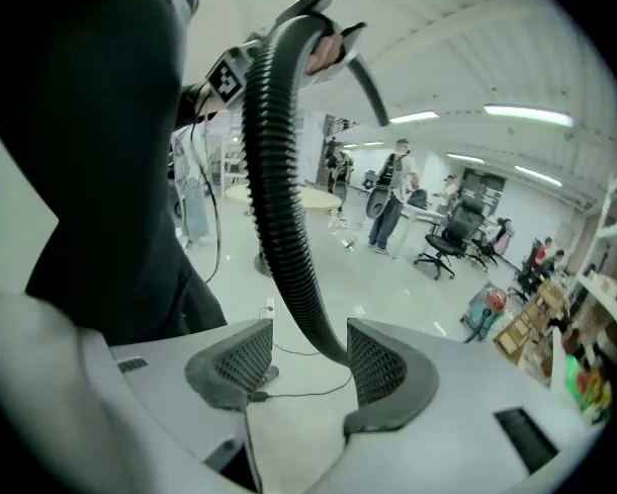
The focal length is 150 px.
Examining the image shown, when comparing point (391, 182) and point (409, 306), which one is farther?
point (391, 182)

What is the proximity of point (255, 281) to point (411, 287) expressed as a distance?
1708 mm

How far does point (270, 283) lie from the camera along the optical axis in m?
1.388

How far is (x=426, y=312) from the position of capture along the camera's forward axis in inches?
49.09

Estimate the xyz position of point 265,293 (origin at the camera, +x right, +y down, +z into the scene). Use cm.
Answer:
(-37.4, 40.2, 128.5)

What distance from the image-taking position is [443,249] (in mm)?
1629

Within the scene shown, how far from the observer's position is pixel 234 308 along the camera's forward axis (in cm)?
109.2

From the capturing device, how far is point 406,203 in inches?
77.00

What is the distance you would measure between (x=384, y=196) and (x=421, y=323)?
1.543 metres

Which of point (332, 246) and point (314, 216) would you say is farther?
point (314, 216)

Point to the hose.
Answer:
[275, 170]

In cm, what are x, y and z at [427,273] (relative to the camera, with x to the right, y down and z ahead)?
(170.5, 39.0, 187.2)

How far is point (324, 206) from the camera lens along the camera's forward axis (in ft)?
3.500

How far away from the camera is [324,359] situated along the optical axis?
0.853 m

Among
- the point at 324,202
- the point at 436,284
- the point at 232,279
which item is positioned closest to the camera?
the point at 324,202

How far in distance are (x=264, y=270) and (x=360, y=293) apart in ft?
3.250

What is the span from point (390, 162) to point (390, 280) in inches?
61.07

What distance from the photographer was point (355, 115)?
3582 millimetres
